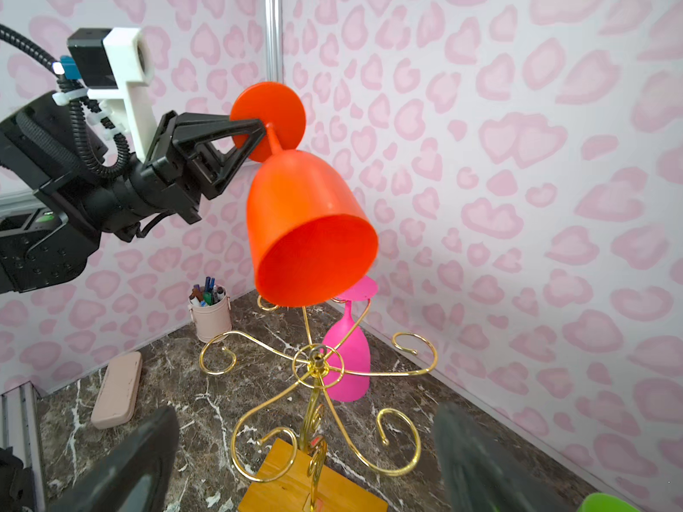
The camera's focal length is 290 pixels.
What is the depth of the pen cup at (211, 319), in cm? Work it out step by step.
Physical span ≈ 8.8 cm
Edges: (195, 324), (229, 315)
Span in the image = √((229 - 195)² + (324 - 315)²) = 35 px
Distance = focal length × physical span / span in the image = 290 × 8.8 / 35 = 72.9 cm
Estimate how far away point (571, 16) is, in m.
0.392
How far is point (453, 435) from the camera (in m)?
0.083
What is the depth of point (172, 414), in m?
0.092
